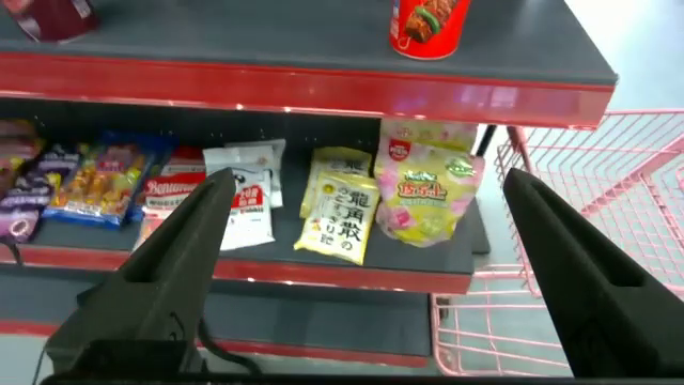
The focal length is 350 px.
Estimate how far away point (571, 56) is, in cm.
32.0
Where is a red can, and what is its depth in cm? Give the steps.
Position in the image: (425, 28)
Edges: (390, 29), (462, 29)
Apparent size = 462 - 390 = 72 px
Physical size ≈ 6.1 cm
Distance from the camera = focal length × physical size / apparent size = 350 × 6.1 / 72 = 29.7 cm
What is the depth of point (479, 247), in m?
1.23
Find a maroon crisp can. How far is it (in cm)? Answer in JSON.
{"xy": [53, 20], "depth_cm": 31.9}
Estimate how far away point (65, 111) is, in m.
0.79
